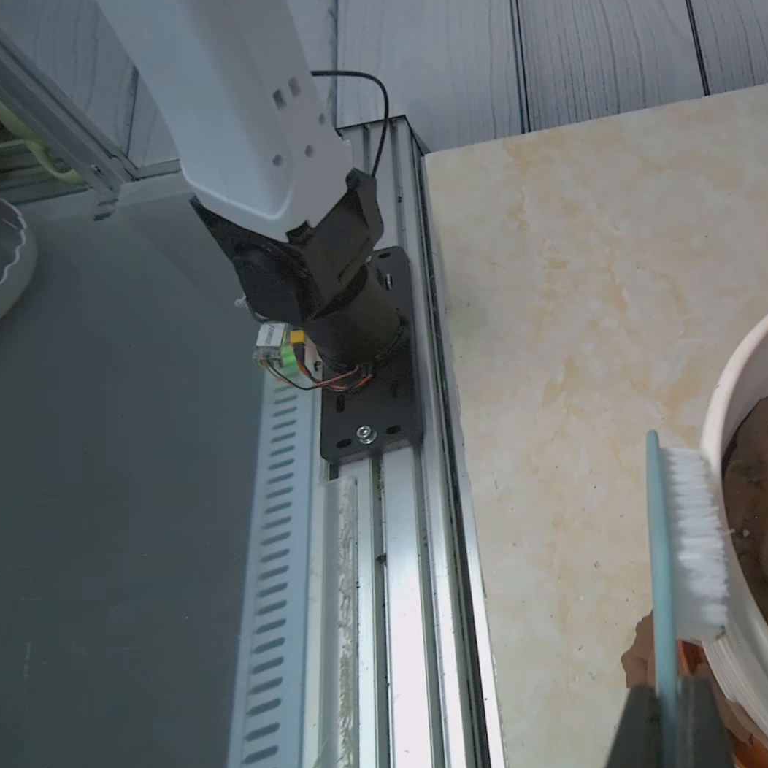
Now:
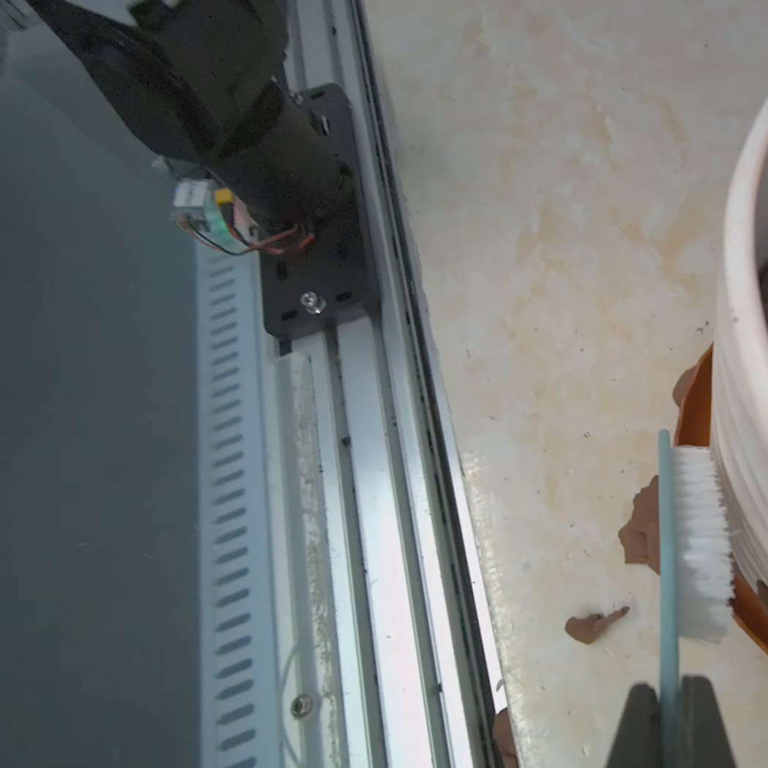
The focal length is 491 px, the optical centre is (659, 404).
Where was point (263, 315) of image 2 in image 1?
[319, 442]
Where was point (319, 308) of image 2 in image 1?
[370, 439]
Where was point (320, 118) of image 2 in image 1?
[385, 275]
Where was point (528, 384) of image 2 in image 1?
[547, 515]
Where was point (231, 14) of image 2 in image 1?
[347, 223]
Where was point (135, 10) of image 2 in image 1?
[290, 233]
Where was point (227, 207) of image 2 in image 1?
[299, 347]
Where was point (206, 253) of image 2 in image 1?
[273, 383]
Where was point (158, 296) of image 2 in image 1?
[227, 417]
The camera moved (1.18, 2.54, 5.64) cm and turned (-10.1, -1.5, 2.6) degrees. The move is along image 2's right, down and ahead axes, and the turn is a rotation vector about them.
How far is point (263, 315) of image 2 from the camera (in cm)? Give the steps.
Same point in image 1: (319, 442)
Lens distortion: small
Without the rotation = (319, 442) rotated by (10.1, 1.5, -2.6) degrees = (338, 370)
Disparity in x = 338 − 263 = 75 px
Pixels from centre = 338 − 659 = -321 px
Depth = (focal length × move right − pixels from centre × move ahead) ÷ disparity = (491 × 1.18 − (-321) × 5.64) ÷ 75 = (579.38 − (-1810.44)) ÷ 75 = 2389.82 ÷ 75 = 31.9 cm
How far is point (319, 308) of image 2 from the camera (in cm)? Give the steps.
Same point in image 1: (370, 439)
Lens distortion: small
Without the rotation = (370, 439) rotated by (10.1, 1.5, -2.6) degrees = (387, 365)
Disparity in x = 387 − 319 = 68 px
Pixels from centre = 387 − 659 = -272 px
Depth = (focal length × move right − pixels from centre × move ahead) ÷ disparity = (491 × 1.18 − (-272) × 5.64) ÷ 68 = (579.38 − (-1534.08)) ÷ 68 = 2113.46 ÷ 68 = 31.1 cm
